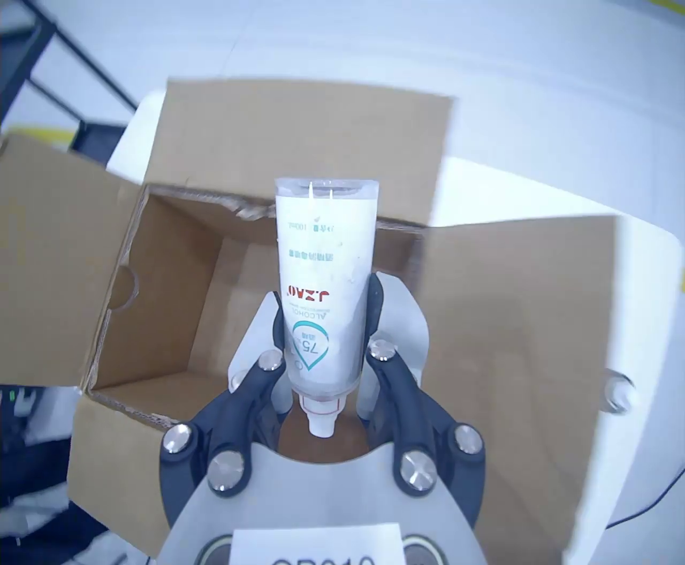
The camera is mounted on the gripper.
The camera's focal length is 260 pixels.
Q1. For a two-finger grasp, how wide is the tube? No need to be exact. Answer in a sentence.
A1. To fit around the tube, the fingers should spread 3 centimeters.

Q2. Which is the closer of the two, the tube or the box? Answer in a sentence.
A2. Between the tube and the box, the one more in the foreground is the tube.

